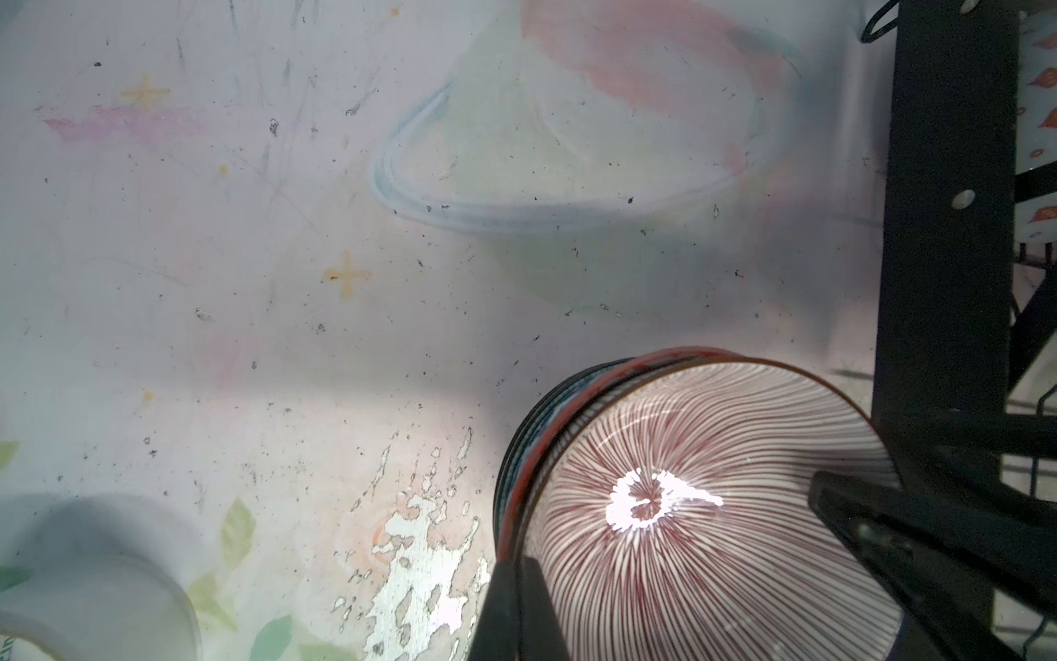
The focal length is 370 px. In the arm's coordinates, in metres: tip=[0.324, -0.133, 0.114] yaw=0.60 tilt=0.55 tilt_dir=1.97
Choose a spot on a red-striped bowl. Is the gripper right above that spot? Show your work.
Red-striped bowl: pixel (686, 515)
Spot straight below the gripper: (485, 476)
Error right in the picture: about 0.072 m
Error up in the picture: about -0.001 m
Picture right, in the arm's axes = (cos(yaw), sin(yaw)) = (cos(0.60), sin(0.60)) = (0.825, 0.565)
Picture up, in the arm's axes = (-sin(yaw), cos(yaw)) = (-0.565, 0.825)
Move = error right * picture right + error up * picture up = 0.072 * (0.825, 0.565) + (-0.001) * (-0.565, 0.825) = (0.060, 0.040) m
New position = tip + move = (0.324, -0.133) + (0.060, 0.040) = (0.384, -0.093) m
Distance to move = sqrt(0.060^2 + 0.040^2) = 0.072 m
Lined up (within 0.02 m)? 0.072 >= 0.02, so no
